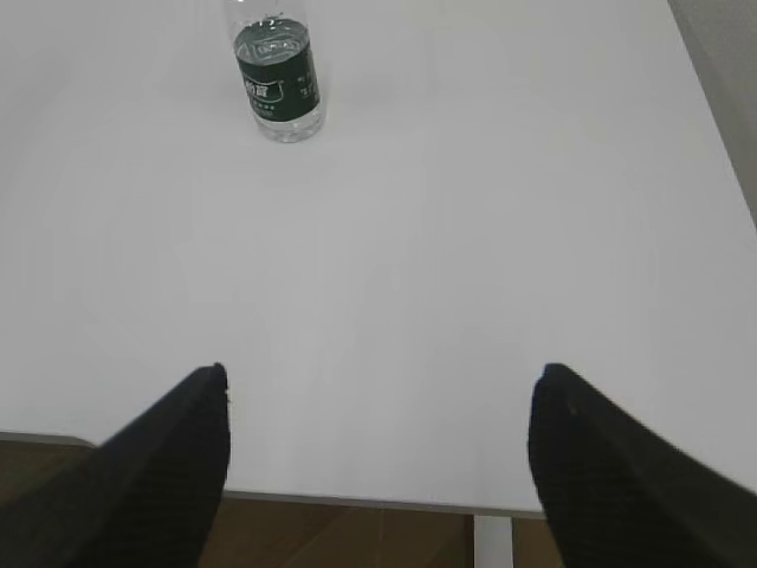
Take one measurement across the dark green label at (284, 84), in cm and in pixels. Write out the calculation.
Actual span ≈ 5.5 cm
Opposite edges: (248, 92), (316, 79)
Apparent span = √((316 − 248)² + (92 − 79)²) = 69 px
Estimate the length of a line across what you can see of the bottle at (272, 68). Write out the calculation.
Actual span ≈ 5.6 cm
Opposite edges: (242, 73), (313, 62)
Apparent span = √((313 − 242)² + (73 − 62)²) = 72 px
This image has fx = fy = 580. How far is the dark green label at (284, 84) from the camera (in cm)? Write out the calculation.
Depth = focal length × actual span ÷ apparent span = 580 × 5.5 ÷ 69 = 46.2 cm
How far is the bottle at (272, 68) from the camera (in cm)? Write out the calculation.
Depth = focal length × actual span ÷ apparent span = 580 × 5.6 ÷ 72 = 45.1 cm
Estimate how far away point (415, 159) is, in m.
0.47
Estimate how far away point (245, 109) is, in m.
0.52
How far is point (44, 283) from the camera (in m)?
0.41
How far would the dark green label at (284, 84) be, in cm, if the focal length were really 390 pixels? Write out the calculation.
Depth = focal length × actual span ÷ apparent span = 390 × 5.5 ÷ 69 = 31.1 cm
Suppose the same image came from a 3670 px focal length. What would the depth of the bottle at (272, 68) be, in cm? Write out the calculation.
Depth = focal length × actual span ÷ apparent span = 3670 × 5.6 ÷ 72 = 285.4 cm
